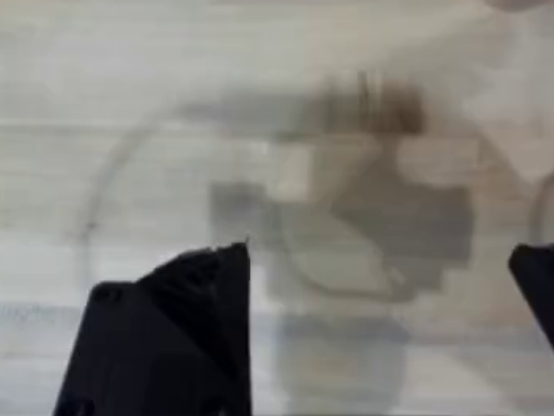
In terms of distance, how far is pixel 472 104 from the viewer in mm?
432

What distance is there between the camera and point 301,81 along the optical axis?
431mm

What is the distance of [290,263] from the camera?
443mm

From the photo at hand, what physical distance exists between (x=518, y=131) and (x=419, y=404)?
0.222 m

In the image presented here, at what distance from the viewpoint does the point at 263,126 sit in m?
0.434

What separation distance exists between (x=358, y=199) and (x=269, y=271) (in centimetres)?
8.7

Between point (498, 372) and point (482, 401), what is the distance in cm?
2.6

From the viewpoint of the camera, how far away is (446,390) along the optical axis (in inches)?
17.81

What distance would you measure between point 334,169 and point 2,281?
0.902ft

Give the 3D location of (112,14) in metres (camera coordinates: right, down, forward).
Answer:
(-0.123, -0.144, 0.426)

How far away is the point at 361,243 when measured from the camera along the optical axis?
44.2 centimetres

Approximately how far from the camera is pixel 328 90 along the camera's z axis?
16.98 inches

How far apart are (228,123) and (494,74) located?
19.9cm

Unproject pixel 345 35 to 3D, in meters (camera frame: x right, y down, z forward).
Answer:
(0.050, -0.127, 0.428)

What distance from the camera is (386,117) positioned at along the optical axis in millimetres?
433

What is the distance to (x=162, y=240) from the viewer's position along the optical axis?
44.1cm

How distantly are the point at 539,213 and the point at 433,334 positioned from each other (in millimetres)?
121

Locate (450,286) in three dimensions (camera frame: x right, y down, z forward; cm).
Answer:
(13.3, 6.0, 44.5)
